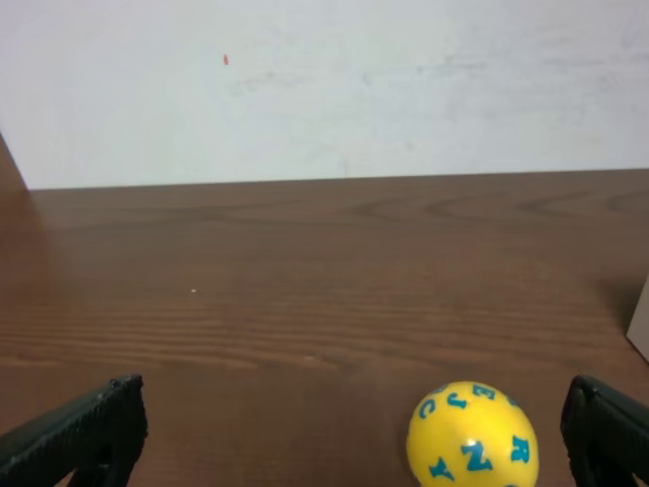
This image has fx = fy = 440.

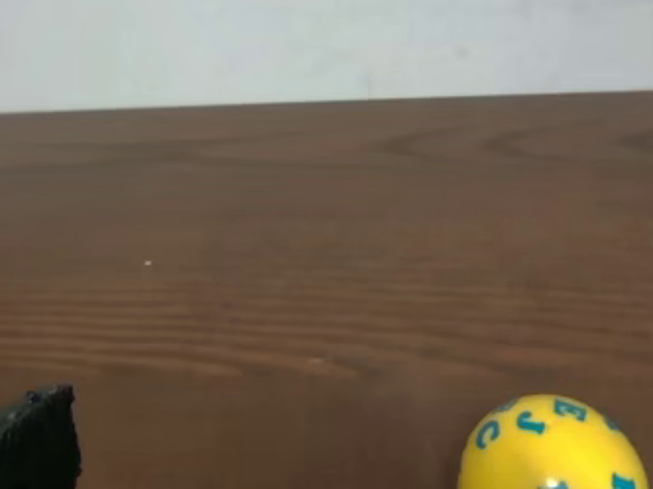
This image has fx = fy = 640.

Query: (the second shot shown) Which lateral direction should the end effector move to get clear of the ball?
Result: left
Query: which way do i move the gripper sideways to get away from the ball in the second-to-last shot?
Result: left
